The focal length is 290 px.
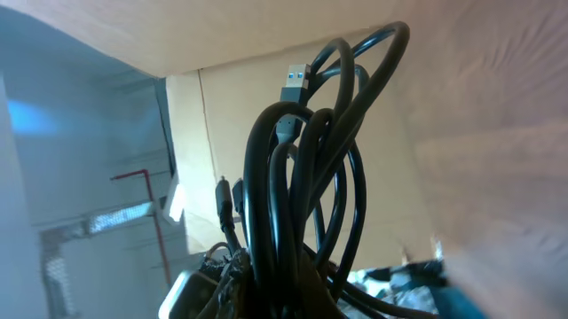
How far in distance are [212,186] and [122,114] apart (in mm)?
2952

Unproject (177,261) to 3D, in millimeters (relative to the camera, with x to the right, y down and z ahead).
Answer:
(-1120, 1116, 3077)

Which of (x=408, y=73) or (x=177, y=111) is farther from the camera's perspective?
(x=177, y=111)

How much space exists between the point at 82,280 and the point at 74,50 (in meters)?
2.203

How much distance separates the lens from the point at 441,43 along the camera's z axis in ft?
1.876

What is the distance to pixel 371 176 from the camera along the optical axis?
3.048 ft

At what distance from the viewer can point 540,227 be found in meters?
0.414

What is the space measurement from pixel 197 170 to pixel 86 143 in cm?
252.9

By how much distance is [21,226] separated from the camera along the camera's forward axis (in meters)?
2.003

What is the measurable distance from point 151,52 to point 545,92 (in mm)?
807

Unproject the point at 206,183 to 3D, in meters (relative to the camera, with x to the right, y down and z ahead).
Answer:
(-0.263, 0.091, 1.010)

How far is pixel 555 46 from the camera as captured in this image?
0.324m

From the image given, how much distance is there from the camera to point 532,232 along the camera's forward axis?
0.435 metres

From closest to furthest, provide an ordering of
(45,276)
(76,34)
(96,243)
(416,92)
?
(76,34), (416,92), (45,276), (96,243)

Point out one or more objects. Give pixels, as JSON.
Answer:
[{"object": "USB plug", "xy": [296, 84]}, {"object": "cables", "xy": [302, 195]}]

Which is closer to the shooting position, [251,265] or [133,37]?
[251,265]

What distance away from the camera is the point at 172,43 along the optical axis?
0.728 meters

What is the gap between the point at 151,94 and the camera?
340.3cm
